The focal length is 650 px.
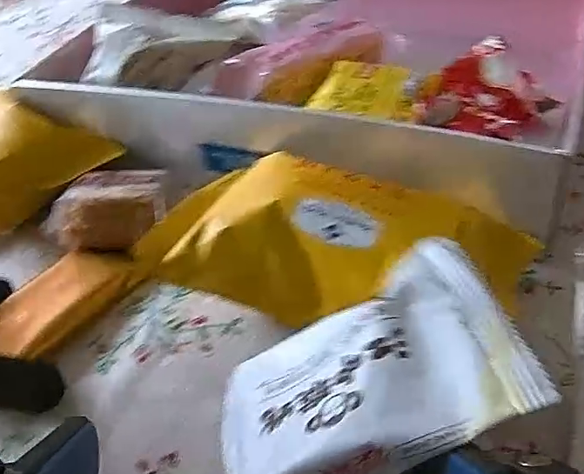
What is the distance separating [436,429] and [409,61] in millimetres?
252

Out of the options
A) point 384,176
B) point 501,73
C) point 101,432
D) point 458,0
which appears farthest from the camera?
point 458,0

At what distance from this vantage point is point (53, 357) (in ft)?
0.694

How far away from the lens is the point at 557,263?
221 millimetres

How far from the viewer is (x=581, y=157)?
0.880 feet

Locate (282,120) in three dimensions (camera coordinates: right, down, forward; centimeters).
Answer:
(-0.3, -4.2, 22.9)

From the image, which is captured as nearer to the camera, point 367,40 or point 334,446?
point 334,446

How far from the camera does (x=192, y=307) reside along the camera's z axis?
0.220 meters

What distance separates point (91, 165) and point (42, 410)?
4.52 inches

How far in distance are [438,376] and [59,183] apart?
7.27 inches

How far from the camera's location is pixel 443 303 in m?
0.149

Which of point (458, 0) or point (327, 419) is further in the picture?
point (458, 0)

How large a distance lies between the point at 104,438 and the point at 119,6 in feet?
0.737

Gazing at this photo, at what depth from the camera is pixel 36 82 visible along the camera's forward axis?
0.278 metres

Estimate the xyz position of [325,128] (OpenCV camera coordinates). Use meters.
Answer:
(0.012, -0.038, 0.223)

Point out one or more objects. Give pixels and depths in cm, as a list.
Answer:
- white packet (372, 401): 13.7 cm

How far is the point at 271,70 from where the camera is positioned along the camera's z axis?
288 millimetres

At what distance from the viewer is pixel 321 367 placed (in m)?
0.152
